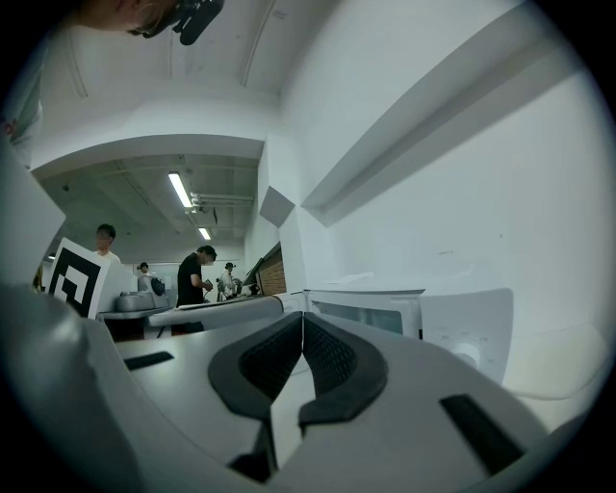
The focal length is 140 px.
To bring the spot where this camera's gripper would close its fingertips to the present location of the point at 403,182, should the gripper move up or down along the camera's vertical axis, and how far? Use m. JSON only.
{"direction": "up", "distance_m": 0.281}

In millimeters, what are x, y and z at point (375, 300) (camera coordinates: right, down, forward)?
(112, 93, 218)

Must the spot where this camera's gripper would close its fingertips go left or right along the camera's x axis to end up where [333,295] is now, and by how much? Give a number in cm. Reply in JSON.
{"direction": "right", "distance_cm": 6.5}

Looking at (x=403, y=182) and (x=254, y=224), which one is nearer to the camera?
(x=403, y=182)

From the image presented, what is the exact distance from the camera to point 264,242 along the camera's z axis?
6.819ft

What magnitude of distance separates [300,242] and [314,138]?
0.585 meters

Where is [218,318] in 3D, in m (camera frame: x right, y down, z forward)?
(-0.063, 0.053, 0.088)

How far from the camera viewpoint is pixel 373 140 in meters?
0.434

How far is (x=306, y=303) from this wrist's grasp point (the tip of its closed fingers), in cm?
33.2

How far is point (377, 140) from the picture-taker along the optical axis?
0.435 m

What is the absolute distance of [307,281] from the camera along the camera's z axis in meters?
0.760

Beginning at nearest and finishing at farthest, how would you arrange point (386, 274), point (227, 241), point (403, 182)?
1. point (403, 182)
2. point (386, 274)
3. point (227, 241)

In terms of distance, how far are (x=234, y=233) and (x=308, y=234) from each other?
4.925 meters

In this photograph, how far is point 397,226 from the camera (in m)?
0.497

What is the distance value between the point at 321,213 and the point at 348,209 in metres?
0.228

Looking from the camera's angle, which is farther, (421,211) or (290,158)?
(290,158)

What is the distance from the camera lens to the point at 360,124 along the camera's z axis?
0.411 meters

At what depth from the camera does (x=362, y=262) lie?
2.194 ft

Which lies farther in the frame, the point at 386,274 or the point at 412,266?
the point at 386,274

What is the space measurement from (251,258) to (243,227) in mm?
1803

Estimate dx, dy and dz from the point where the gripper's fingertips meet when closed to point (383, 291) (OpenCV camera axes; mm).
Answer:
(124, 20, 98)

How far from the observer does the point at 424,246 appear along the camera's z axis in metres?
0.410

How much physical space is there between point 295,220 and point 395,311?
756mm

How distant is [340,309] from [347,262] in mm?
330

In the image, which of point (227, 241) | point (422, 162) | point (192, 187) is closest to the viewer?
point (422, 162)

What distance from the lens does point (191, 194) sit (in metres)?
2.391

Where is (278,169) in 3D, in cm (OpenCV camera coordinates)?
(-18.9, -48.6, 88.1)
